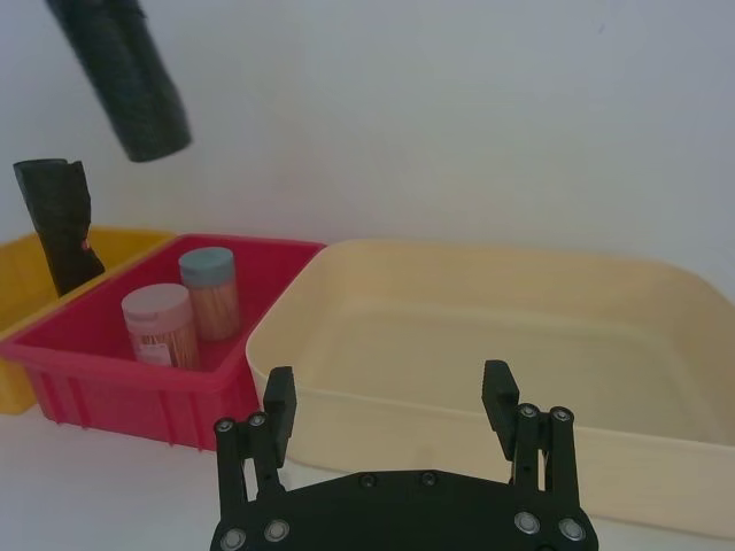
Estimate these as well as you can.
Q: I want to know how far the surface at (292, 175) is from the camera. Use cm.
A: 53.1cm
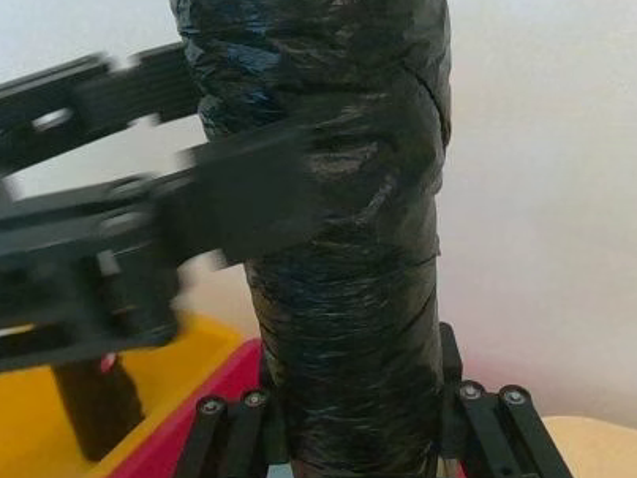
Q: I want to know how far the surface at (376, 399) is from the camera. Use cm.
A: 14.2cm
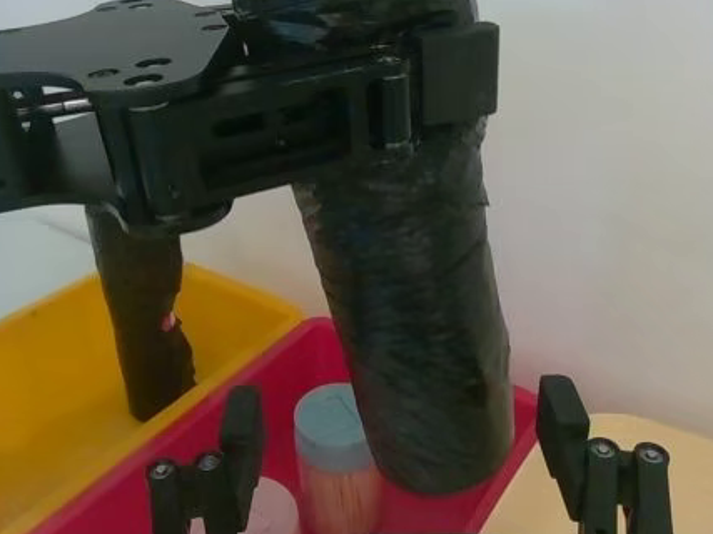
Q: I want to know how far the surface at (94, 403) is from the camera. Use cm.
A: 48.8cm
